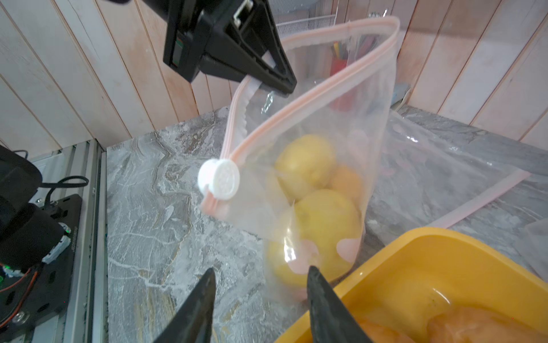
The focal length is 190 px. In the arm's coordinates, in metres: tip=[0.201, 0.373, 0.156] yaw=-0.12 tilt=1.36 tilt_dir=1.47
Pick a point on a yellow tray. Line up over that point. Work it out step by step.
Yellow tray: pixel (436, 269)
Where the gripper would land: below the image
Error right in the image ≈ 0.170 m
Error up in the image ≈ 0.053 m
Image right, in the arm's axes = (cos(yaw), sin(yaw)) = (cos(-0.12), sin(-0.12)) = (0.993, -0.120)
Image up, in the arm's axes = (-sin(yaw), cos(yaw)) = (0.120, 0.993)
Move = error right × image right + error up × image up = 0.170 × (0.993, -0.120) + 0.053 × (0.120, 0.993) = (0.175, 0.032) m
New position = tip + move = (0.201, 0.373) + (0.175, 0.032) = (0.376, 0.405) m
Length of the move = √(0.175² + 0.032²) = 0.178 m
Already lined up (within 0.02 m)? 0.178 ≥ 0.02, so no
